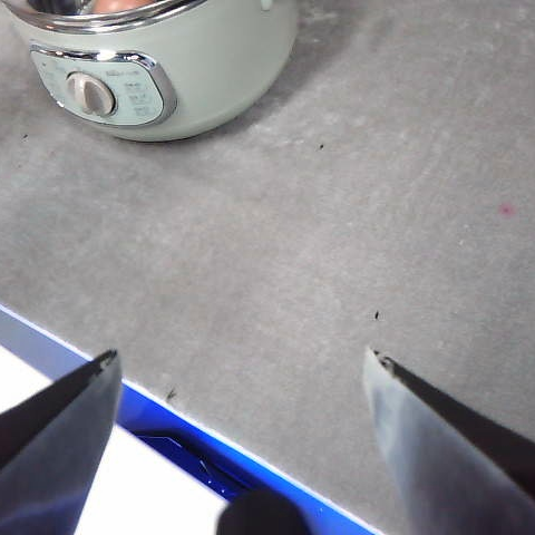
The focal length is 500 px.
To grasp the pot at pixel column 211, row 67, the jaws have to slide left.
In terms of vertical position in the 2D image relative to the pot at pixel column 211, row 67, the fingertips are further down.
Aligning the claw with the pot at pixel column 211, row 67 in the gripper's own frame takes 1.2in left and 2.9in up.
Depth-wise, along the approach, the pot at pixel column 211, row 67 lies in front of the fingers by 12.4in.
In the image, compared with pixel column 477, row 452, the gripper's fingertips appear higher.
